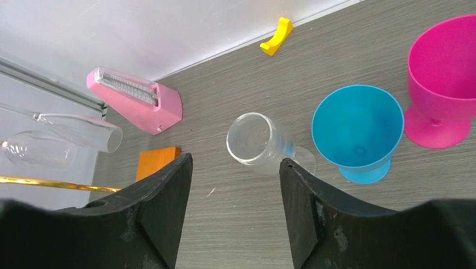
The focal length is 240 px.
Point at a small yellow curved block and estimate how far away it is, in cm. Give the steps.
Position in the image: (276, 37)
Edge pixels: (264, 52), (289, 19)
Size in pixels = sqrt((289 - 264)**2 + (52 - 19)**2) = 41 px
Actual size ~ 8.2 cm
Depth = focal length * actual size / size in pixels = 240 * 8.2 / 41 = 48.0 cm
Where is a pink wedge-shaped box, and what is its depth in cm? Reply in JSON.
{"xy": [140, 101], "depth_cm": 52.7}
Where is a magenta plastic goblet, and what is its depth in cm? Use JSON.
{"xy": [443, 73], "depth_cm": 26.8}
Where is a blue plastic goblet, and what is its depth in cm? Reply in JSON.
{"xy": [359, 126], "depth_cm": 30.2}
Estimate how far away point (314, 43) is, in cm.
47.5
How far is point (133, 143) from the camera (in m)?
0.662
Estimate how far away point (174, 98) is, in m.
0.601
